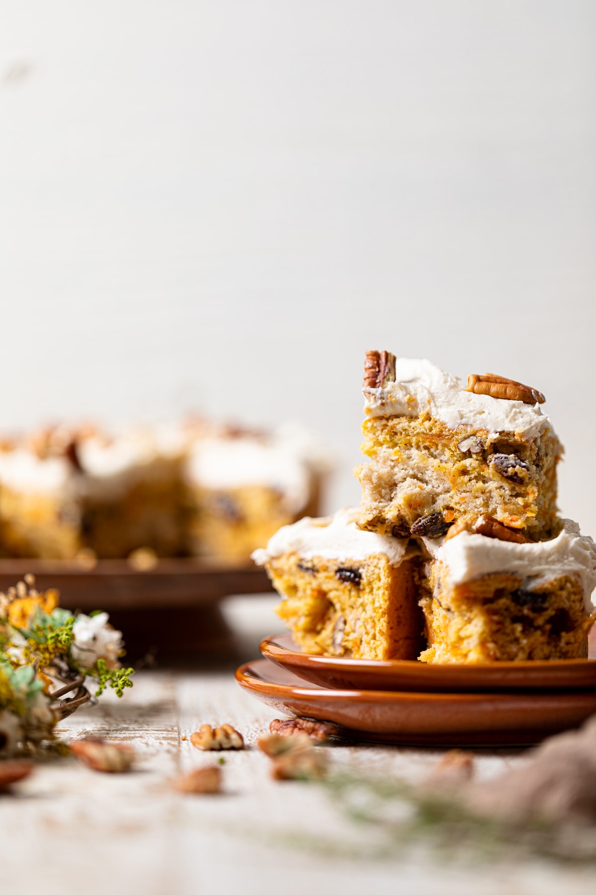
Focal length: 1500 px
The small white flower near (96, 641) appears at a camera distance of 52.7 cm.
Along the camera's viewing axis, the scattered nut crumb near (294, 756) is 44.0 cm out.
Judging by eye, the surface at (340, 629) is 52.7 cm from the camera.
